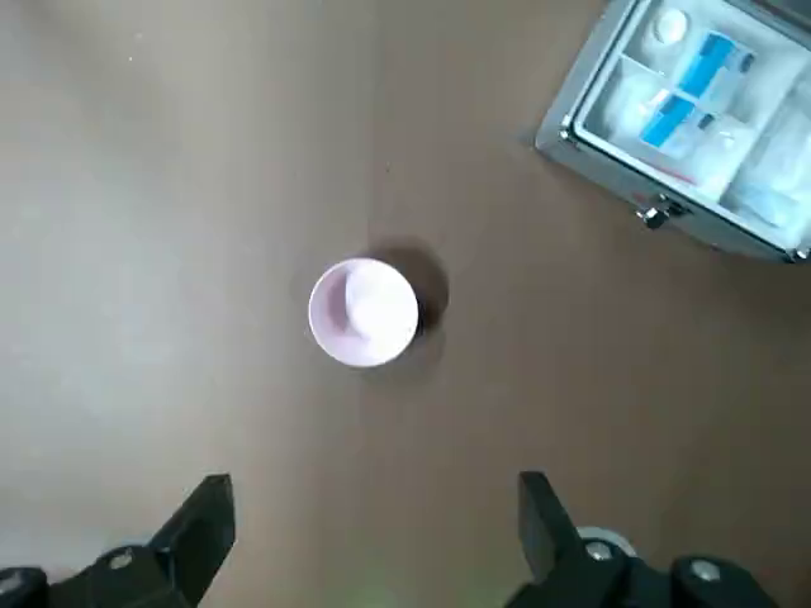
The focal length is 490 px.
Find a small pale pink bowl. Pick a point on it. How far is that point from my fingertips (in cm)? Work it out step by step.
Where the fingertips would meet: pixel (380, 478), depth: about 15.6 cm
Small pale pink bowl: pixel (356, 348), depth: about 57.0 cm
Ahead = object depth - fingertip depth = 57.0 - 15.6 = 41.4 cm
Right of the fingertips: about -5.0 cm
Down from the fingertips: about -0.5 cm
Straight-line distance = sqrt(ahead^2 + right^2 + down^2) = sqrt(41.4^2 + (-5.0)^2 + (-0.5)^2) = 41.7 cm
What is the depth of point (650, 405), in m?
0.60
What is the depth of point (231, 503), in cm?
14.5
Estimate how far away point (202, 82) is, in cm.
52.7
